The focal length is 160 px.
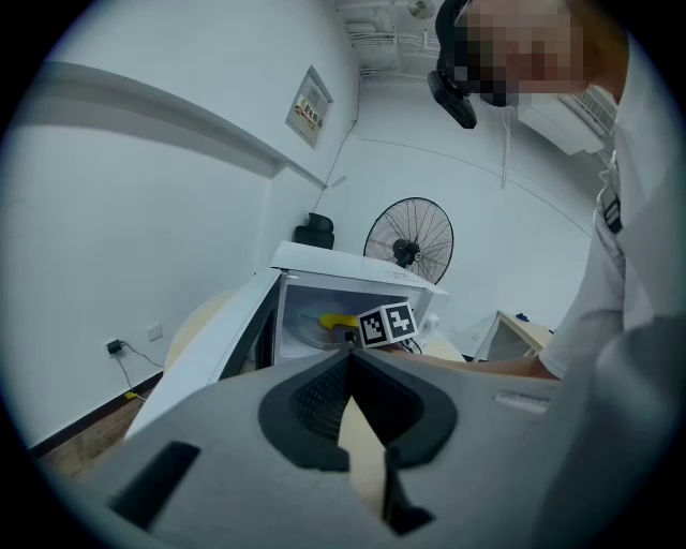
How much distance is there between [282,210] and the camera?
1.200 meters

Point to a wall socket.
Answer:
(113, 346)

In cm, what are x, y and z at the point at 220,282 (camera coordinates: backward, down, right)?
(-94.1, 7.3, -85.8)

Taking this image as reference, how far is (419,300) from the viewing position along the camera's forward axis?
15.40 inches

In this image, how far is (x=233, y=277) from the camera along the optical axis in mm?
1042

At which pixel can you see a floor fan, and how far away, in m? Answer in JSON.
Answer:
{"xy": [407, 241], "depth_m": 1.081}

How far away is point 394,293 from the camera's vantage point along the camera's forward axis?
0.361 m

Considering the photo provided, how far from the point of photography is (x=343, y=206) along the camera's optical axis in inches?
65.60

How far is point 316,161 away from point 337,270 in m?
1.365

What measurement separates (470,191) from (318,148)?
59.11 inches

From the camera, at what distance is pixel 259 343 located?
230mm

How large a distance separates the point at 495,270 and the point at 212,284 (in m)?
2.485

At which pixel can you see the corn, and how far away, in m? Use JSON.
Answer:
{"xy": [337, 318], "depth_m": 0.434}

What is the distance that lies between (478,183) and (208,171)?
2184mm

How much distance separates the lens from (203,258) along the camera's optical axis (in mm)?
776

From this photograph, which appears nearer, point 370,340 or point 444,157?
point 370,340

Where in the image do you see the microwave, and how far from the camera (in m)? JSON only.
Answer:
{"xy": [321, 305], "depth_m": 0.569}

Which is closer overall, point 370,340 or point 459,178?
point 370,340

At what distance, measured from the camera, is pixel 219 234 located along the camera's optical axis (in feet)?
2.737

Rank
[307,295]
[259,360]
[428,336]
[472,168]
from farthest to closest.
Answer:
[472,168] → [307,295] → [428,336] → [259,360]

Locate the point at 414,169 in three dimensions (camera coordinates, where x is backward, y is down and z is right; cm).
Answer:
(-140.8, -103.2, 68.7)
